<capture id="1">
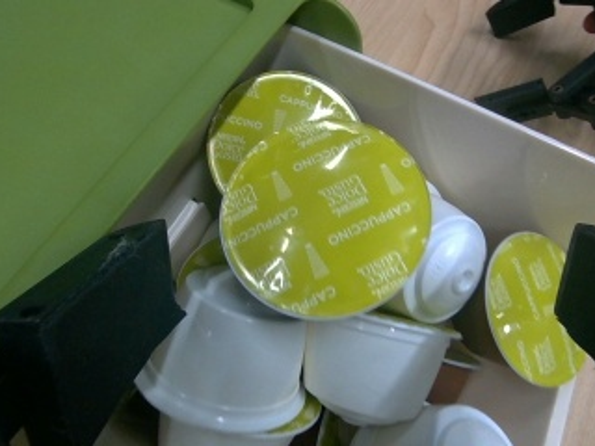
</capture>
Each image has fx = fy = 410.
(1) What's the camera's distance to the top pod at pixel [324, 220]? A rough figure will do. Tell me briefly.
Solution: The top pod at pixel [324, 220] sits about 10 cm away.
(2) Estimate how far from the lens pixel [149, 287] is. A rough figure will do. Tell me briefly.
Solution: Estimated at 8 cm.
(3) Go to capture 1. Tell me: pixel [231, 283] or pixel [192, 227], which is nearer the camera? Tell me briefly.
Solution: Pixel [231, 283] is closer.
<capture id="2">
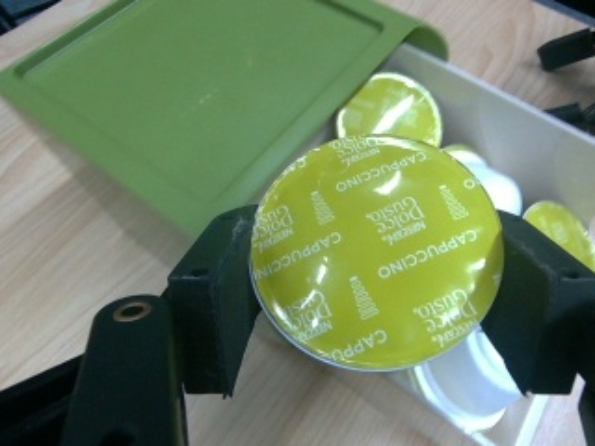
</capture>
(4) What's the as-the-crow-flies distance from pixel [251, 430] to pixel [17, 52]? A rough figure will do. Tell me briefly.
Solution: Around 37 cm.
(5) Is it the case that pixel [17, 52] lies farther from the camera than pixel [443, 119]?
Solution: yes
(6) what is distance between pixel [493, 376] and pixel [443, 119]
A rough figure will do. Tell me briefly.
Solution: My estimate is 13 cm.
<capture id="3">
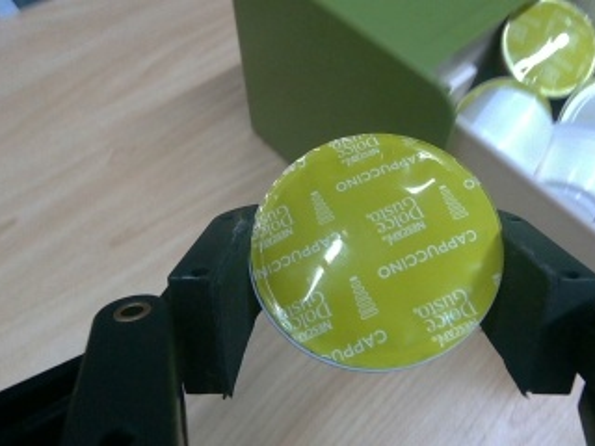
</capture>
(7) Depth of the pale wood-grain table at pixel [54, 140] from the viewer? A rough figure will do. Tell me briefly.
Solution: Close to 29 cm.
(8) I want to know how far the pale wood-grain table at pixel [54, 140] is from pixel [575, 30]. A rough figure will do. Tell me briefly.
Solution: It's about 33 cm.
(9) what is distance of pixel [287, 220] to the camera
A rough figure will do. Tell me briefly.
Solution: I'd say 8 cm.
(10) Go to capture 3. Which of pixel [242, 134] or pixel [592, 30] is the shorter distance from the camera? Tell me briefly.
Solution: Pixel [592, 30] is the nearer one.
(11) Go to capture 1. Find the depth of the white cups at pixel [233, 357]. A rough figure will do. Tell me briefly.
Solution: Maybe 10 cm.
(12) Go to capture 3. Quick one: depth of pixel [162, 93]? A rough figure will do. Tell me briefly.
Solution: The camera is 31 cm from pixel [162, 93].
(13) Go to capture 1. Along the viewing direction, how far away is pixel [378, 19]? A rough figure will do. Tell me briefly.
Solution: That's 29 cm.
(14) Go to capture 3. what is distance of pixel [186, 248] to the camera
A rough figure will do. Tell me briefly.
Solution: That's 25 cm.
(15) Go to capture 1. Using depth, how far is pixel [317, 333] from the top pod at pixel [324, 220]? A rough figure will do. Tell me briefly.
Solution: About 4 cm apart.
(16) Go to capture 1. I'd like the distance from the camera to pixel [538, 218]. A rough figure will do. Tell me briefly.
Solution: That's 14 cm.
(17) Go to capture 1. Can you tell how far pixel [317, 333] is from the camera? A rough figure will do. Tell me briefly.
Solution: It's about 12 cm away.
